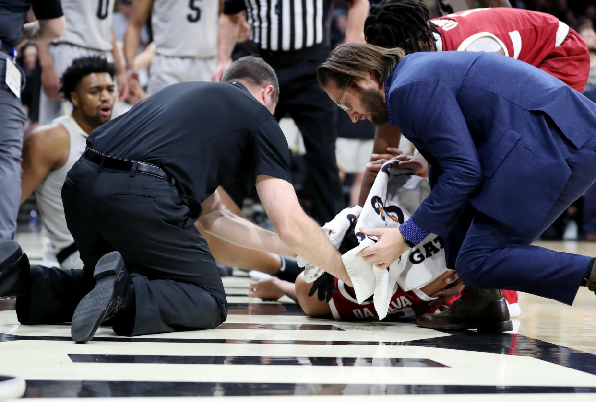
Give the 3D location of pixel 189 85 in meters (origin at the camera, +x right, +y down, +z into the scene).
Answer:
(-0.35, -0.38, 4.44)

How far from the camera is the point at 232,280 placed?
803 centimetres

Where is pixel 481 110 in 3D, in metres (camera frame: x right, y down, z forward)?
(0.53, -0.26, 3.98)

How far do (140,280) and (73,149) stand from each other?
133 inches

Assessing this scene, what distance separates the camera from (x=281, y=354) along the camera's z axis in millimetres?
3414

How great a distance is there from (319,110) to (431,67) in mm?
4044

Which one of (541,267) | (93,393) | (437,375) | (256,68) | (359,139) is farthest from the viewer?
(359,139)

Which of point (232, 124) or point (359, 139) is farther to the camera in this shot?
point (359, 139)

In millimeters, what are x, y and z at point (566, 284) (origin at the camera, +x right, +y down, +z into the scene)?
(758, 236, 3848)

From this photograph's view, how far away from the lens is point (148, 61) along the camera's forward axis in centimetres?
1262

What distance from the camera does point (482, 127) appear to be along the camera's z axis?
4.03m

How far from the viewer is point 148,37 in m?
16.8

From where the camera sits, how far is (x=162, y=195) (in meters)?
4.04

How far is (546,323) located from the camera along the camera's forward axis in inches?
191

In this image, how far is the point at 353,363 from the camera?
320 cm

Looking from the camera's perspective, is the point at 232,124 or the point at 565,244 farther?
the point at 565,244

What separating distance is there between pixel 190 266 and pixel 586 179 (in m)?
1.22

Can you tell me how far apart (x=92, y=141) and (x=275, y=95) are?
740 mm

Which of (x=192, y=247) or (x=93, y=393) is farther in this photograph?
(x=192, y=247)

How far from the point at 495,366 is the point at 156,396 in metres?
1.03

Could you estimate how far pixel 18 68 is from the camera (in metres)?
5.91

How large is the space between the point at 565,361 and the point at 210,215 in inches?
81.2

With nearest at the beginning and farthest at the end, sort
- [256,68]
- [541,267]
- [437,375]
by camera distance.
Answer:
1. [437,375]
2. [541,267]
3. [256,68]
